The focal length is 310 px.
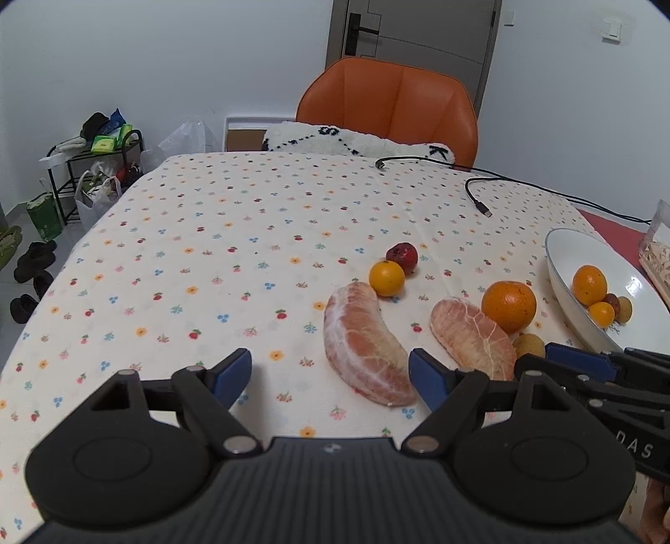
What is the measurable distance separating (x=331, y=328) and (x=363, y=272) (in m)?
0.079

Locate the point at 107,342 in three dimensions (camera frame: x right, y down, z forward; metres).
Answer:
(-0.143, 0.040, 0.158)

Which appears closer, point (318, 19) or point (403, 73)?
point (403, 73)

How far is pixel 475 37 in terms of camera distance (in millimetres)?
1160

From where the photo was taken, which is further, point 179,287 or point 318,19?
point 318,19

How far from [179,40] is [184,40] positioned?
2.9cm

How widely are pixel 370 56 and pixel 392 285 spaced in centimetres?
154.0

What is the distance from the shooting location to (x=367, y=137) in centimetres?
70.7

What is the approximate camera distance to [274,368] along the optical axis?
16.7cm

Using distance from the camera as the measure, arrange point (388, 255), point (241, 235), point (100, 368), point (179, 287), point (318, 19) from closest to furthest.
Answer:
point (100, 368)
point (179, 287)
point (388, 255)
point (241, 235)
point (318, 19)

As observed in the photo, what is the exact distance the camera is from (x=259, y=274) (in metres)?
0.223

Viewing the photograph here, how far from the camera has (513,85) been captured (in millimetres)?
1113

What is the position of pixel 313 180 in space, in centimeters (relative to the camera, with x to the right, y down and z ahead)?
(-2.2, -11.7, 35.8)

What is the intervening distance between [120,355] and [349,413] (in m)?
0.139

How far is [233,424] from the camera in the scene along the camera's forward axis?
0.066m

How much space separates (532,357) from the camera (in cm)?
14.8

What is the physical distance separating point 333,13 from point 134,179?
1.338 meters

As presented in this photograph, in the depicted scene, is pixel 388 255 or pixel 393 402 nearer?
pixel 393 402

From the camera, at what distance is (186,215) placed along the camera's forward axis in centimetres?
27.5

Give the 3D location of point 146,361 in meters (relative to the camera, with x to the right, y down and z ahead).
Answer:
(-0.109, 0.048, 0.155)

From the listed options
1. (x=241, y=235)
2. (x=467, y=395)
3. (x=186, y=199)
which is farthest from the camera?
(x=186, y=199)

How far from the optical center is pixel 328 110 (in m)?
0.734

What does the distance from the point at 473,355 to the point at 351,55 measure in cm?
157.8
